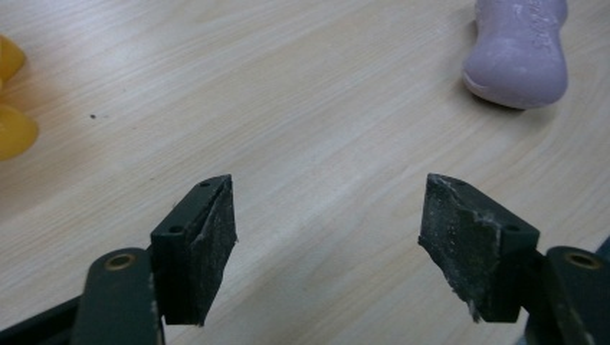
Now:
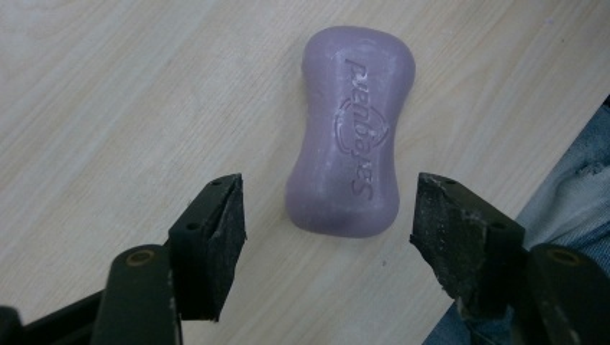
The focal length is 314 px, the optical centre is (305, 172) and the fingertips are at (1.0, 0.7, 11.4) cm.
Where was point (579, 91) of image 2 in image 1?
out of view
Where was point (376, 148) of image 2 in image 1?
[549, 28]
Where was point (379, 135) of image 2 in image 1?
[551, 23]
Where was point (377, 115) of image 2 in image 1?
[548, 12]
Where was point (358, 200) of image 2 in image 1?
[540, 52]
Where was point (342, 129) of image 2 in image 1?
[521, 14]
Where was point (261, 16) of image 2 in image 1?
out of view
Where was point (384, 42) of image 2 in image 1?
out of view
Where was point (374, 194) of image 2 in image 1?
[552, 51]
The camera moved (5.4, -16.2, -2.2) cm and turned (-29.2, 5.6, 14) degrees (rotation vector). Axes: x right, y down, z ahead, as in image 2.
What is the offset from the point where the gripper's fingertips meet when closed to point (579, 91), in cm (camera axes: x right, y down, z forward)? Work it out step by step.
Same point in image 1: out of view, so can't triangulate
Depth by eye ≈ 16.9 cm
Right of the camera ≈ 14.9 cm
Down from the camera ≈ -4.5 cm
Offset = (right, down, depth) − fingertips = (14.9, -4.5, 16.9) − (1.0, 0.7, 11.4) = (13.9, -5.2, 5.5) cm
Would the fingertips close on that exact spot? no
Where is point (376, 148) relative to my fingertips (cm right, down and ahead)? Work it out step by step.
Same point in image 1: (549, 28)
Lens distortion: small
Corrected for the turn = (549, 28) rotated by (29.2, -5.6, -14) degrees = (542, -325)
Disparity in y = -325 − 148 = -473 px
Pixels from centre = -325 − 172 = -497 px
Depth = (focal length × move down − pixels from centre × move ahead) / disparity = (314 × (-16.2) − (-497) × (-2.2)) / (-473) = (-5086.8 − 1093.4) / (-473) = -6180.2 / (-473) = 13.1 cm
Right of the camera = (x − centre x) × depth / focal length = (376 − 305) × 13.1 / 314 = 3.0 cm
Down from the camera = (y − centre y) × depth / focal length = (148 − 172) × 13.1 / 314 = -1.0 cm
Offset = (right, down, depth) − fingertips = (3.0, -1.0, 13.1) − (1.0, 0.7, 11.4) = (2.0, -1.7, 1.7) cm
Would the fingertips close on that exact spot? no
